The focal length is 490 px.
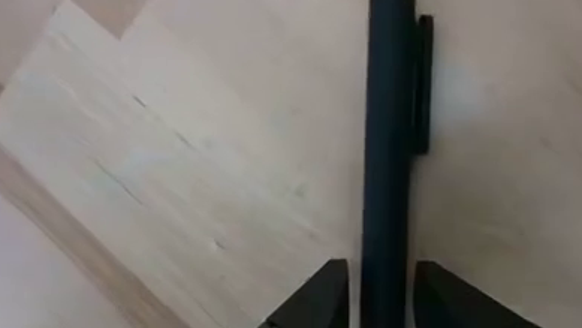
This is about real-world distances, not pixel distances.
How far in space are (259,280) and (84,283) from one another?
44mm

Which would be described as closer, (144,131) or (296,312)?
(296,312)

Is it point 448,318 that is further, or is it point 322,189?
point 322,189

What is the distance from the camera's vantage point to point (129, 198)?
0.388 feet

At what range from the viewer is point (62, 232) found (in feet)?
0.403

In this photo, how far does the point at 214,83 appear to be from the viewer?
113mm

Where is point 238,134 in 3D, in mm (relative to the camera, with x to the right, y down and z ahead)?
(-12, -7, 112)

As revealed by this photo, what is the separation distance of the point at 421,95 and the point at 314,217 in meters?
0.035

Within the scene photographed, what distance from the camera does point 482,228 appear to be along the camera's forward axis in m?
0.101

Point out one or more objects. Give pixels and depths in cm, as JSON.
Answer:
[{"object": "black pen", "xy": [388, 132], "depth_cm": 9.6}]

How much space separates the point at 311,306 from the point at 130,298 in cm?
5.8

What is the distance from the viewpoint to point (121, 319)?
0.389 ft

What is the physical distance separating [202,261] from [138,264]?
0.053ft

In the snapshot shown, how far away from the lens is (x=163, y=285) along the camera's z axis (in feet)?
0.381

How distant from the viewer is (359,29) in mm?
107

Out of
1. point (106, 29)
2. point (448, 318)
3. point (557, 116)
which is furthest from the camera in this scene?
point (106, 29)

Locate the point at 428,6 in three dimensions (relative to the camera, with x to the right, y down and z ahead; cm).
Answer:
(3.0, -3.4, 10.5)

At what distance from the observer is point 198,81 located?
0.114 meters
